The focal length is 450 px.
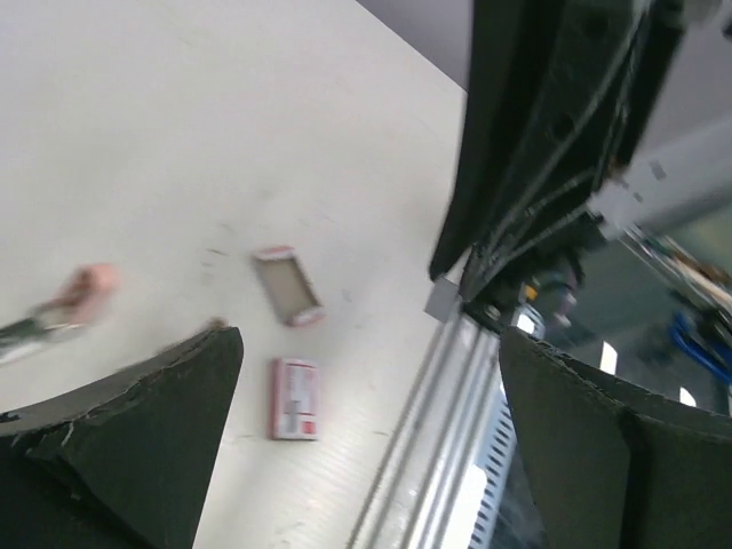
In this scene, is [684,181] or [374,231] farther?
[374,231]

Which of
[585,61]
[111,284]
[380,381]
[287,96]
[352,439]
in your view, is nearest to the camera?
[585,61]

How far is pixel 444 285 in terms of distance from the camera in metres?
0.210

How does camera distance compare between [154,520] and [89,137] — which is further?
[89,137]

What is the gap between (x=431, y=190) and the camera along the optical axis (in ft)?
1.907

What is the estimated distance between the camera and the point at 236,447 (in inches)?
14.07

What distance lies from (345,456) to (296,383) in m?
0.080

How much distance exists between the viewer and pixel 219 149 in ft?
1.520

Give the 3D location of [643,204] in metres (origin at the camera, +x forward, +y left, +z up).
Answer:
(0.427, -0.266, 0.072)

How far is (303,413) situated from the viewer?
0.377m

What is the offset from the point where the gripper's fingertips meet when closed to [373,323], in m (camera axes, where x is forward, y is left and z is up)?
(0.313, -0.007, -0.027)

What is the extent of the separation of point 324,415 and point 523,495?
23.3cm

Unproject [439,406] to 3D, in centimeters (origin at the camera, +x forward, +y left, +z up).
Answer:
(45.8, -7.5, -13.0)

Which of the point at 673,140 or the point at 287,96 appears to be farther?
the point at 673,140

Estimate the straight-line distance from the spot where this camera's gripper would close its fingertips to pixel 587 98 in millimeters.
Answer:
109

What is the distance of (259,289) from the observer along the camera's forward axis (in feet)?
1.380

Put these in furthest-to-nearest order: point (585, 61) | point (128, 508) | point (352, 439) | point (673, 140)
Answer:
point (673, 140), point (352, 439), point (585, 61), point (128, 508)

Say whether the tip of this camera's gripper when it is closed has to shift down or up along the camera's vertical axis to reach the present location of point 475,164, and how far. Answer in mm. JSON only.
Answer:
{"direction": "up", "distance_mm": 65}

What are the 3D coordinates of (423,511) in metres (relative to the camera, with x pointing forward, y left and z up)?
(0.406, -0.052, -0.212)

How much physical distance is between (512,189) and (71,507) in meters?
0.166

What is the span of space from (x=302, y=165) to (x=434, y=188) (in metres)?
0.179

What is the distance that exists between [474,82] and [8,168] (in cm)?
38.9

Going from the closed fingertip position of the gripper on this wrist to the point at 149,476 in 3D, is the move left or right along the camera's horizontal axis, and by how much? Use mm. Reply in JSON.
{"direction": "left", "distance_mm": 44}

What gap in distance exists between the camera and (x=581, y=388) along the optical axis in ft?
0.296

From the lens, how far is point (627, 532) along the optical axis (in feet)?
0.243

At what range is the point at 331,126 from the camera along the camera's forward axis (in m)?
0.548

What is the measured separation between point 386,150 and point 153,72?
10.85 inches
